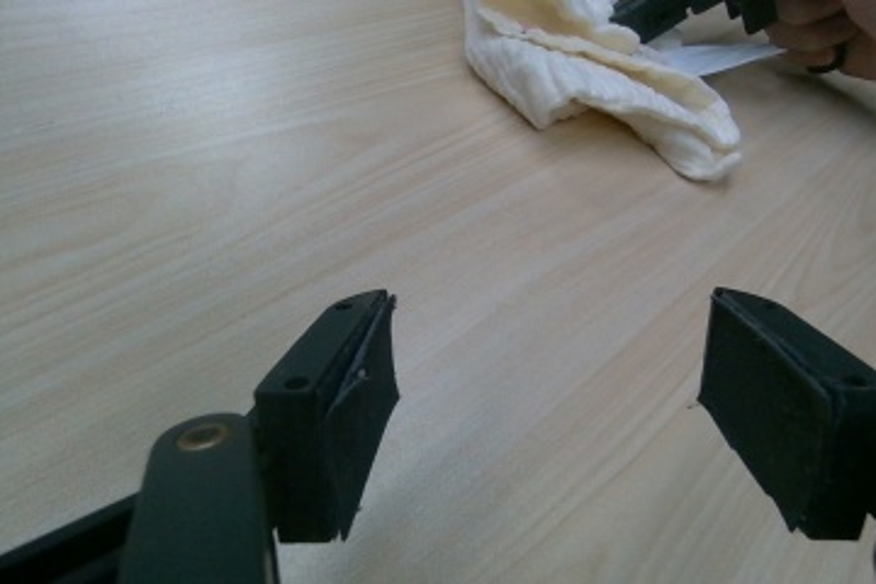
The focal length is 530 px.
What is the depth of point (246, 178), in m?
0.197
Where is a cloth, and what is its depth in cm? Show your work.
Location: (568, 64)
Edges: (467, 29), (728, 115)
Apparent size = √((728 - 467)² + (115 - 29)²) = 275 px
Actual size ≈ 14.1 cm
Depth = focal length × actual size / apparent size = 530 × 14.1 / 275 = 27.2 cm
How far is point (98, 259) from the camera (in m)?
0.165
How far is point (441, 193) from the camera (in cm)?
21.4
